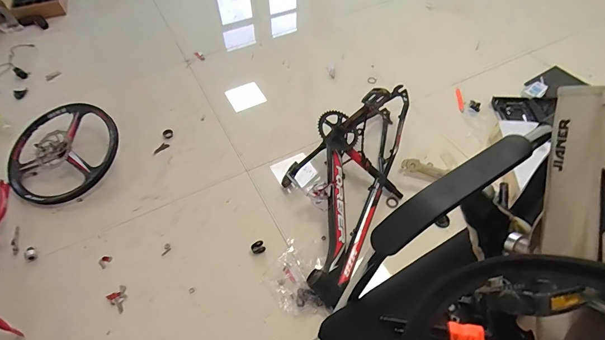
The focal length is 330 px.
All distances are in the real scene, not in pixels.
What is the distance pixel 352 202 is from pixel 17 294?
112.3 cm

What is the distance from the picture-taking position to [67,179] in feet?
4.242

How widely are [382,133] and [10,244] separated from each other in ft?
4.685

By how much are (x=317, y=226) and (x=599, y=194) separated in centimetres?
82.9

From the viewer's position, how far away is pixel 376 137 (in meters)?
1.452

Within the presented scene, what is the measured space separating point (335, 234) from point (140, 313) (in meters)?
0.633

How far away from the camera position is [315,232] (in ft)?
3.697

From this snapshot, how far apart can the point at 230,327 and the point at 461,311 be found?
66.5 centimetres

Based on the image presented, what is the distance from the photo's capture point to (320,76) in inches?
66.75

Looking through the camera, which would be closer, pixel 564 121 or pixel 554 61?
pixel 564 121

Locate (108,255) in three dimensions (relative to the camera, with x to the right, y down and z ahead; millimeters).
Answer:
(-644, 285, 1093)

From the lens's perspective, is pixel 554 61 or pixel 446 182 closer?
pixel 446 182

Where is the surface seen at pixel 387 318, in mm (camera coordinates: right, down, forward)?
(141, 248, 548)

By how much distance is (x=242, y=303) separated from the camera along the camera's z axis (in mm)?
1003

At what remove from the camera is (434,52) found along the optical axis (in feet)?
5.773

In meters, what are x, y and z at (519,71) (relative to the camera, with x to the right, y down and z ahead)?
(1.073, -0.485, 1.622)

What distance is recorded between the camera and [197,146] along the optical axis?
139.2 cm

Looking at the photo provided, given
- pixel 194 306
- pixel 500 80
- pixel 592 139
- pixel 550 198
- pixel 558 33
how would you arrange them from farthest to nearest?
pixel 558 33 > pixel 500 80 > pixel 194 306 > pixel 550 198 > pixel 592 139

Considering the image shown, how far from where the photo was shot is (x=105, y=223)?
1.170 meters

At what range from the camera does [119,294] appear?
3.326 ft

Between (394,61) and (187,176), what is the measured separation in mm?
1186

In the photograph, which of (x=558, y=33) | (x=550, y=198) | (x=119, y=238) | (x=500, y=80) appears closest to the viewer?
(x=550, y=198)

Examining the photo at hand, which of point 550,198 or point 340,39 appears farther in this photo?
point 340,39
